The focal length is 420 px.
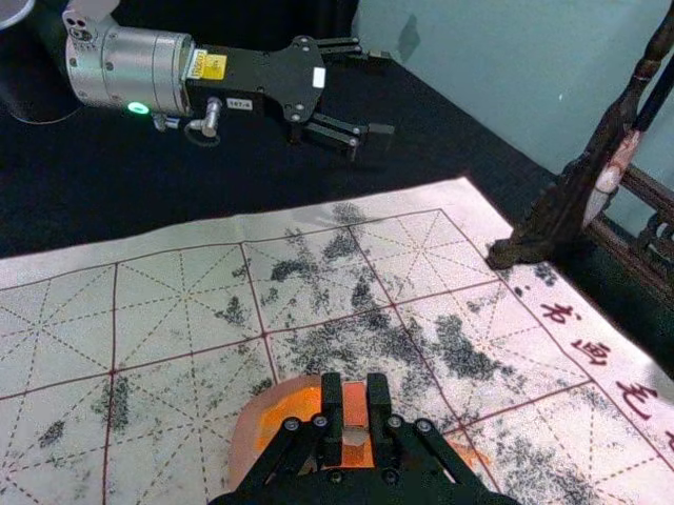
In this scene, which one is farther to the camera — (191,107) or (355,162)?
(355,162)

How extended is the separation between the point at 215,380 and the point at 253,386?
0.025 metres

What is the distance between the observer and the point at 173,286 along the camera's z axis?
0.318m

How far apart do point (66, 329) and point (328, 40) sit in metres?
0.285

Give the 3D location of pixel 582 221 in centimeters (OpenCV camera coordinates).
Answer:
(18.0, -2.3, 29.8)

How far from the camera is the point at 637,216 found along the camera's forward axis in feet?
1.239

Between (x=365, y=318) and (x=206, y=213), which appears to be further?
(x=206, y=213)

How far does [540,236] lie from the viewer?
1.101 ft

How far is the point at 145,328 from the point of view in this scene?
11.37 inches

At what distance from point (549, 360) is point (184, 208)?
0.329 m

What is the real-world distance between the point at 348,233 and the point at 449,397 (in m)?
0.170

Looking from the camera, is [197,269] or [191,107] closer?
[191,107]

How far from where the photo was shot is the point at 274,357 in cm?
27.7

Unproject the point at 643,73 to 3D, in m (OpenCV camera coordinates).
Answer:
(0.189, -0.110, 0.250)

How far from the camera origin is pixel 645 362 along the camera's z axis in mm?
283

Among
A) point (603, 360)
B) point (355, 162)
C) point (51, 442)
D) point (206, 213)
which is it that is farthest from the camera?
point (355, 162)

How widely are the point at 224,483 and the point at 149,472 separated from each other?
0.136ft

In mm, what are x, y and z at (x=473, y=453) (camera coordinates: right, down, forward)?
(79, 115, 235)

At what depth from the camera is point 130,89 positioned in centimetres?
28.2

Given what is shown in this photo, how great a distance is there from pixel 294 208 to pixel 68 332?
20.9 cm

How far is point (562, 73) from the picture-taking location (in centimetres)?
43.4

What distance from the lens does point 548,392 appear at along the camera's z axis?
10.38 inches

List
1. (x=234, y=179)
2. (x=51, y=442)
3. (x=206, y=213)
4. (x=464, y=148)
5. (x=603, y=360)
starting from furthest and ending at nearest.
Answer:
(x=464, y=148) > (x=234, y=179) > (x=206, y=213) > (x=603, y=360) > (x=51, y=442)
